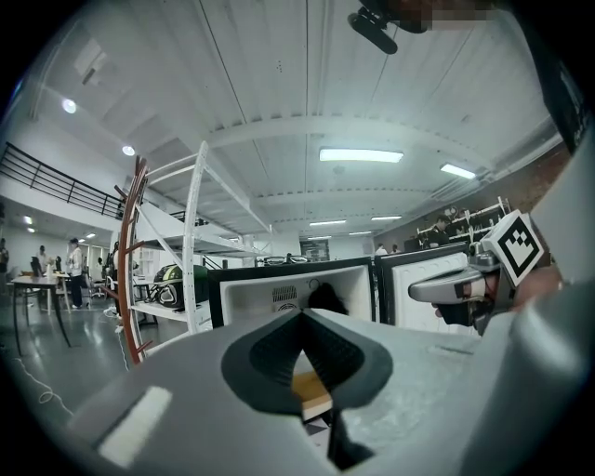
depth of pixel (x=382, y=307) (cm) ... 33
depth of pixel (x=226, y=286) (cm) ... 23
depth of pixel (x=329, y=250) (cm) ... 447
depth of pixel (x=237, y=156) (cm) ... 188
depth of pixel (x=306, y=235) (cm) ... 455
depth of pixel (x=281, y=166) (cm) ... 226
